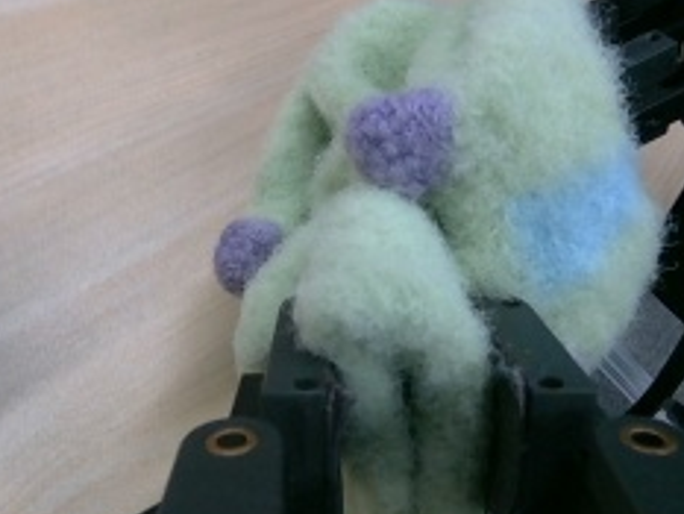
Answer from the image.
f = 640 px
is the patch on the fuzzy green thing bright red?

no, the patch is light blue, not red.

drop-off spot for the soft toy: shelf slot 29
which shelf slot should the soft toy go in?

it should go in shelf slot 29.

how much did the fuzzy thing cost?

can't tell from the photo.

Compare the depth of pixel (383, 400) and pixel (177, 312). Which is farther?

pixel (177, 312)

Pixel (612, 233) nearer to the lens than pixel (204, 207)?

Yep

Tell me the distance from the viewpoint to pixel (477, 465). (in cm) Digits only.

8.3

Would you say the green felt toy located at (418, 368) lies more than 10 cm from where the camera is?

Nope

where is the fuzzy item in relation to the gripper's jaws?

part of it is between the two jaws, with the rest sticking out past them.

